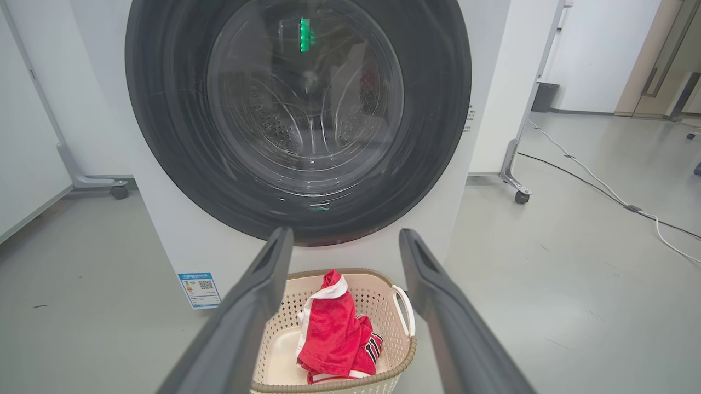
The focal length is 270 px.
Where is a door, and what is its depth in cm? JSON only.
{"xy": [298, 109], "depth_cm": 43.5}
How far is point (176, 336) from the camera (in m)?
0.568
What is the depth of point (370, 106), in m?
0.432
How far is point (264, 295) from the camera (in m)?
0.082
